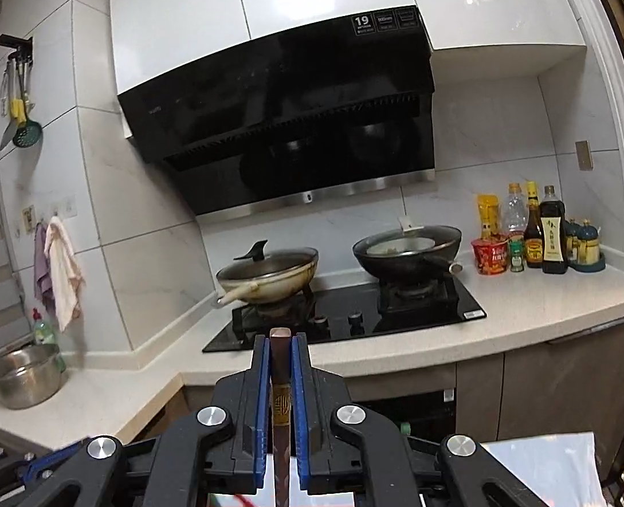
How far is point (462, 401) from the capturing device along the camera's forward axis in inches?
29.36

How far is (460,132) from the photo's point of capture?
1.162m

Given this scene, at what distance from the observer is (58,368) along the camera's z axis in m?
0.786

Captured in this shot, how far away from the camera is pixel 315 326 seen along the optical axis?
927 mm

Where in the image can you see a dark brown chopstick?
[281,476]

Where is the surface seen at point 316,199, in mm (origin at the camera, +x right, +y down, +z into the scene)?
(17, -190, 1237)

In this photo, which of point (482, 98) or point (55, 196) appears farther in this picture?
point (482, 98)

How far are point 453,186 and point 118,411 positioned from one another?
1.240 meters

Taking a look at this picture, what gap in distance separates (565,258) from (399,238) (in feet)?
1.845

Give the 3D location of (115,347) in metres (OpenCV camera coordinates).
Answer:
(-0.550, 0.266, 0.868)

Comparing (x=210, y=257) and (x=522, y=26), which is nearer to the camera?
(x=522, y=26)

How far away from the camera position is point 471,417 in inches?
29.59

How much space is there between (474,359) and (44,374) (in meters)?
1.089

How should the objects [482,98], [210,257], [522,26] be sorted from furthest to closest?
[210,257], [482,98], [522,26]

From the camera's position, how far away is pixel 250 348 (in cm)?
90.2

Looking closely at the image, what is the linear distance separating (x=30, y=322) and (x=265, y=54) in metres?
1.139

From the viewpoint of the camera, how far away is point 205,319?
1.212m

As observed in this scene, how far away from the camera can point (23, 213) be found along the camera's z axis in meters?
0.845
